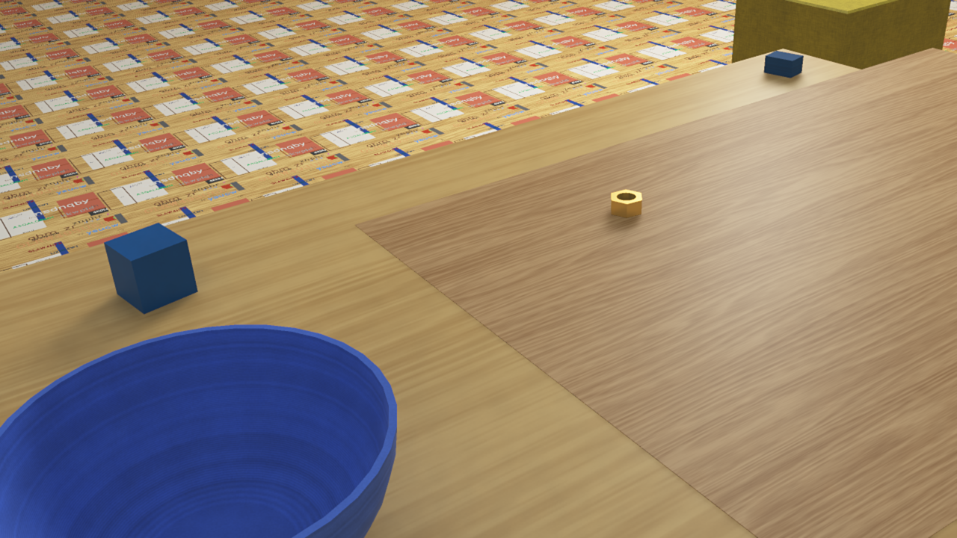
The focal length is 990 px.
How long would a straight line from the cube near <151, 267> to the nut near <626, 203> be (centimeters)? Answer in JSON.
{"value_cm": 28.8}
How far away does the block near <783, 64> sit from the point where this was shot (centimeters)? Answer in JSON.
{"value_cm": 85.7}
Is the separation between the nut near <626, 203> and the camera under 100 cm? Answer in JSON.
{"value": true}
